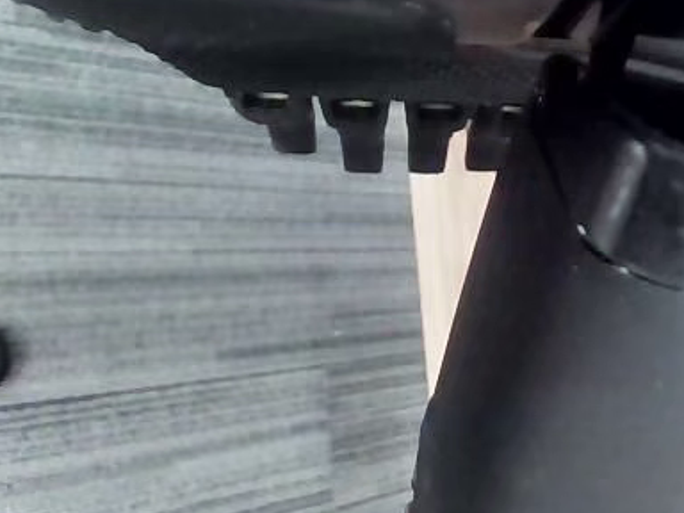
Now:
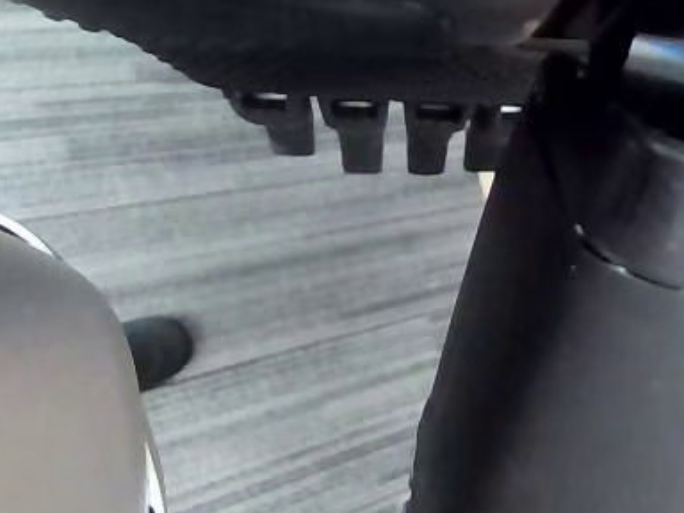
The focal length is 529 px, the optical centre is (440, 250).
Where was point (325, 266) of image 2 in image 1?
[211, 291]
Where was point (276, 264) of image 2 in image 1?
[148, 279]
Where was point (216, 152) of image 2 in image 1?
[100, 129]
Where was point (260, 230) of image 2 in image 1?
[137, 235]
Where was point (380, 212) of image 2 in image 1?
[292, 239]
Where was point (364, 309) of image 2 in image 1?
[249, 350]
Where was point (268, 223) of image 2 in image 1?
[148, 227]
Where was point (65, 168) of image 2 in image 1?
out of view
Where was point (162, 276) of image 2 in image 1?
out of view
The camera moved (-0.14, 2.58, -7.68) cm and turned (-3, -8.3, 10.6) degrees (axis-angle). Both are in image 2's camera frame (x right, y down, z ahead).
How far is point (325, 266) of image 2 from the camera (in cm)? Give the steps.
In image 1: (211, 291)
Lens distortion: small
With the camera's turn undone = (211, 291) rotated by (3, 8.3, -10.6) degrees = (306, 294)
Parallax in y = 294 − 266 = 28 px
Pixels from centre = 294 − 250 = 44 px
Depth = (focal length × move down − pixels from centre × move ahead) / parallax = (529 × 2.58 − 44 × (-7.68)) / 28 = (1364.82 − (-337.92)) / 28 = 1702.74 / 28 = 60.8 cm
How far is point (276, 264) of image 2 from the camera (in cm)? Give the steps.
In image 1: (148, 279)
Lens distortion: small
With the camera's turn undone = (148, 279) rotated by (3, 8.3, -10.6) degrees = (249, 293)
Parallax in y = 293 − 264 = 29 px
Pixels from centre = 293 − 250 = 43 px
Depth = (focal length × move down − pixels from centre × move ahead) / parallax = (529 × 2.58 − 43 × (-7.68)) / 29 = (1364.82 − (-330.24)) / 29 = 1695.06 / 29 = 58.5 cm
